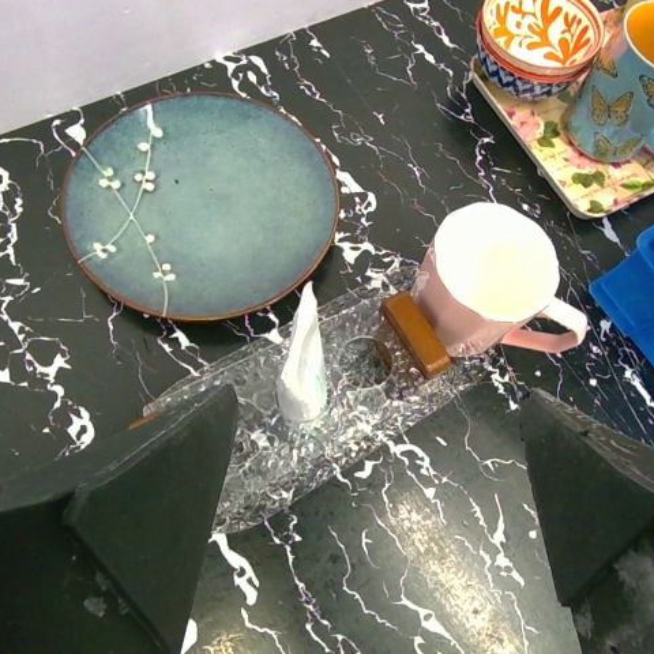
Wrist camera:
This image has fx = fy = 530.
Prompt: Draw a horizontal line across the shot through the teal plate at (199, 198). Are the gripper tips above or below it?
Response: Below

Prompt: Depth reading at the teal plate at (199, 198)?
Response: Approximately 17.3 in

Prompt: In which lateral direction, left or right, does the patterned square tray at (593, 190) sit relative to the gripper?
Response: Right

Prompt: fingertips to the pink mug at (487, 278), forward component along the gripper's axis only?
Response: Approximately 6.2 in

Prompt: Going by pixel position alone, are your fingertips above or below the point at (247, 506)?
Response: Above

